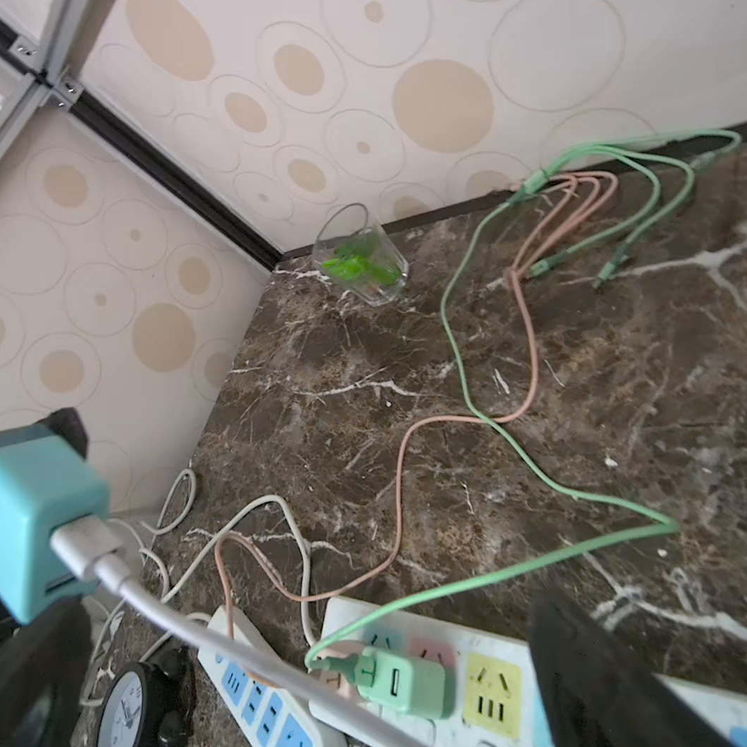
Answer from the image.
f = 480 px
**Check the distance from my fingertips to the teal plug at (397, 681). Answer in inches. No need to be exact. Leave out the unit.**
9

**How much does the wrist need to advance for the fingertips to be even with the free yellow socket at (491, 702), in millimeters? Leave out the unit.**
100

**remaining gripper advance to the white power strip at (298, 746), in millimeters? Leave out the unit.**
128

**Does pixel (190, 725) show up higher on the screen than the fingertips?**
no

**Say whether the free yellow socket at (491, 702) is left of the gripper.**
no

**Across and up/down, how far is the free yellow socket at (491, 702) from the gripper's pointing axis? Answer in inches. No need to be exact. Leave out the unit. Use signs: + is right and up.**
(4, -8)

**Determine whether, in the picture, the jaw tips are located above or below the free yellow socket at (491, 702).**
above

